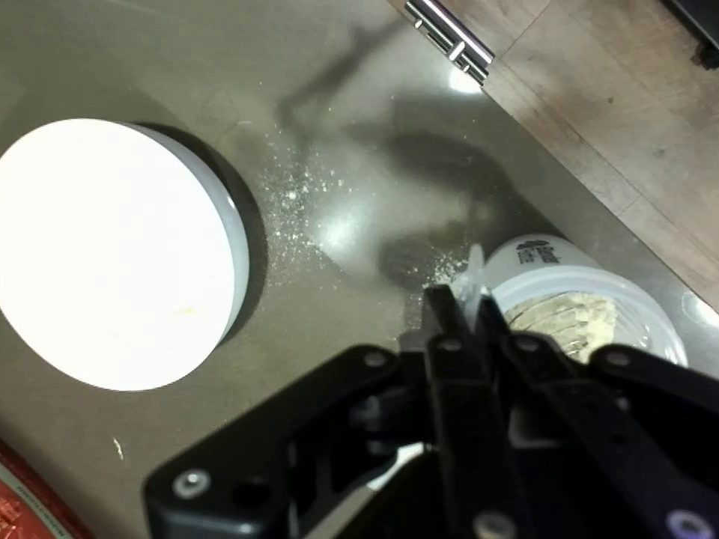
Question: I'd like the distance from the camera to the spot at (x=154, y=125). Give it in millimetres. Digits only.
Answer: 366

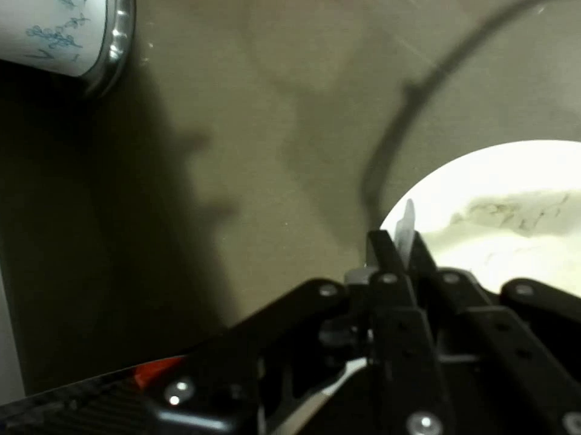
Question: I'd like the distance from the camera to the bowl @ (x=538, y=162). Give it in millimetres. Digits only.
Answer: 184

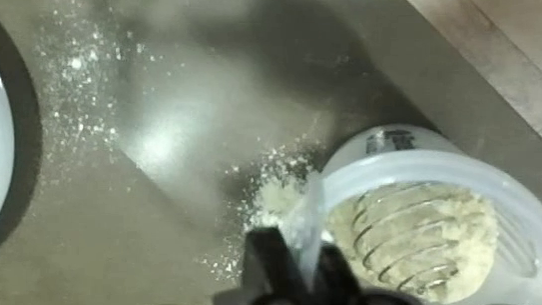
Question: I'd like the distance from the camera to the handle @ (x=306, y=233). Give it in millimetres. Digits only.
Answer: 167

